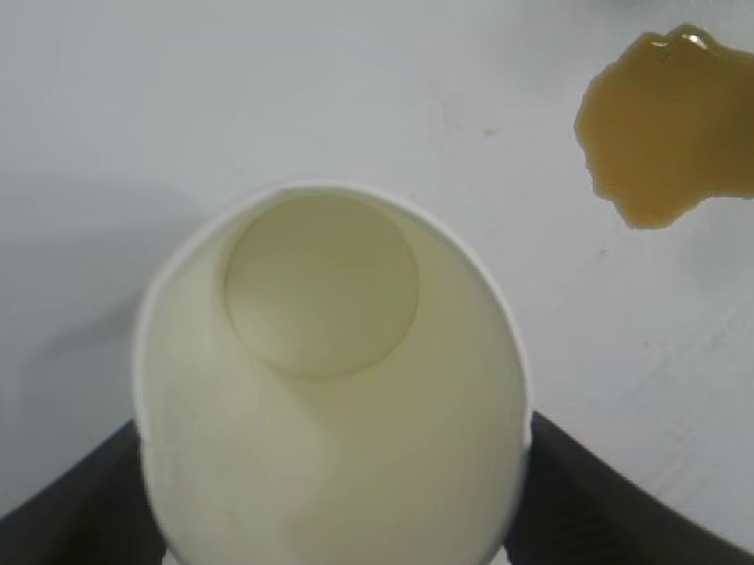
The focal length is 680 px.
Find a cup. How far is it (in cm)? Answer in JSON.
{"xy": [328, 424], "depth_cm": 16.9}
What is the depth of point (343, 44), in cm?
25.3
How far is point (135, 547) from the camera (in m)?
0.10
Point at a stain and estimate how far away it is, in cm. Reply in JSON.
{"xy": [672, 126], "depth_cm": 25.5}
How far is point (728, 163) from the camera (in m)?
0.26
